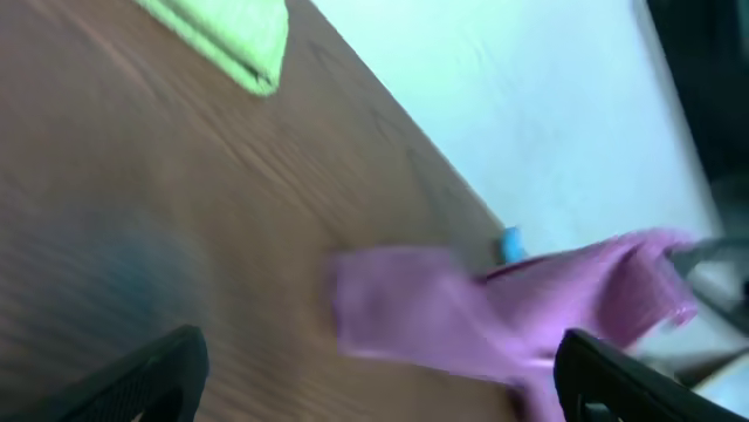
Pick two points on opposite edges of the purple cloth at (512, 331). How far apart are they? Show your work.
Actual span ~ 23.2 cm
Opposite edges: (338, 343), (687, 320)
Span in pixels = sqrt((687 - 338)**2 + (343 - 320)**2) = 350 px
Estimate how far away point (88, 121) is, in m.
0.219
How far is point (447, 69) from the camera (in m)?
0.636
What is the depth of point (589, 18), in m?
0.579
